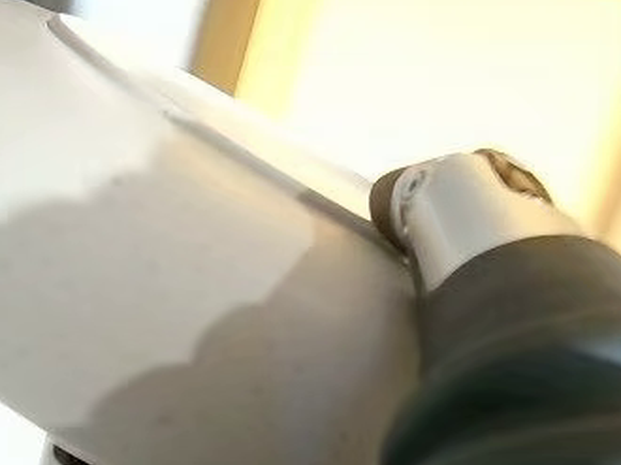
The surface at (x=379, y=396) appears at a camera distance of 8.3 cm.
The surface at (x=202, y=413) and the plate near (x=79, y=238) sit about 3.0 cm from each other.
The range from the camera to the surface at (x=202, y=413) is 7.4 cm.
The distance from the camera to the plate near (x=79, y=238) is 7.8 cm.
